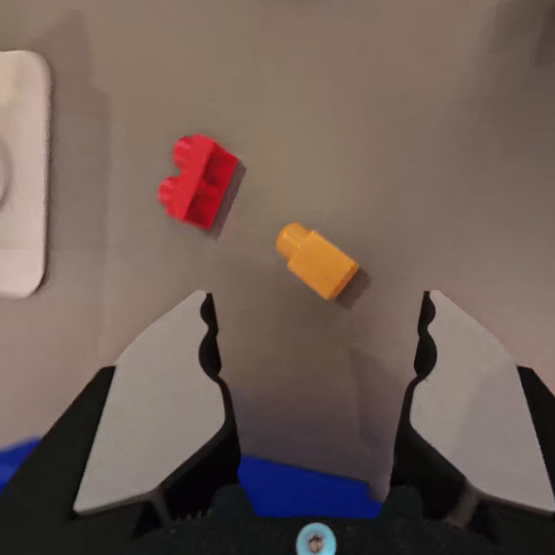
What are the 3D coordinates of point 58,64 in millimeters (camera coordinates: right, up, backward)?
(-191, 188, -355)

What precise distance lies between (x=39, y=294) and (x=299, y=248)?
278mm

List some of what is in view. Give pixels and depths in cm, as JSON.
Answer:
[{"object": "yellow one-stud block", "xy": [318, 260], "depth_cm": 22.8}, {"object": "red two-stud block", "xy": [198, 186], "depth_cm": 26.6}, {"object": "grey table", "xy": [439, 133], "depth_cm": 23.2}]

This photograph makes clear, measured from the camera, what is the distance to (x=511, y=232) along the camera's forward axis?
21.2 centimetres

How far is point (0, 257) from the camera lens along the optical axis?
1.223 ft

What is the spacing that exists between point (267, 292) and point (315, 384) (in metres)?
0.085

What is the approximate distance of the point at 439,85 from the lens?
23.4cm

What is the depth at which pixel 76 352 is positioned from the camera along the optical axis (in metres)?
0.343

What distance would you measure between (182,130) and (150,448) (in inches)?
11.41

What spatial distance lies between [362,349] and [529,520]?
201 millimetres

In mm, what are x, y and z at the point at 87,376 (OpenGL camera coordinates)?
(-178, -98, -337)

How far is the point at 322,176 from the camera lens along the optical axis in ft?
0.860

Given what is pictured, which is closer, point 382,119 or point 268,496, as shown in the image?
point 268,496

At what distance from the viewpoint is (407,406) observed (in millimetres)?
70

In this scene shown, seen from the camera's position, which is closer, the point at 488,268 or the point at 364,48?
the point at 488,268

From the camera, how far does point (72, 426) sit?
0.075 metres

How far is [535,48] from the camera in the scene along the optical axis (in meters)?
0.213
